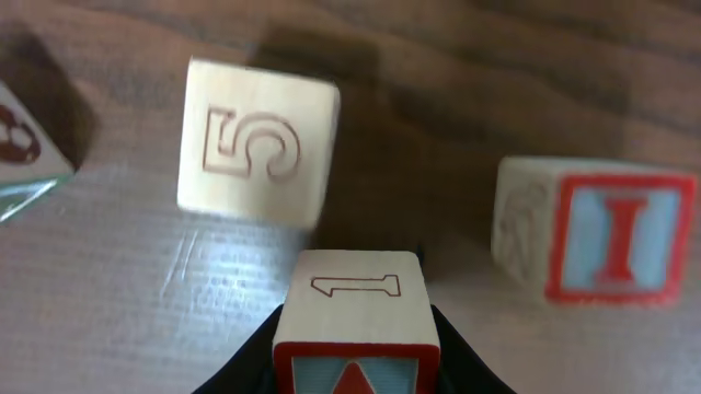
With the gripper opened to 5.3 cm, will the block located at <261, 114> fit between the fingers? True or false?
true
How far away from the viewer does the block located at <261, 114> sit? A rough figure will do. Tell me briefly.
Depth: 7 cm.
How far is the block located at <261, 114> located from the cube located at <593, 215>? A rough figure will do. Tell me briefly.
About 7 cm.
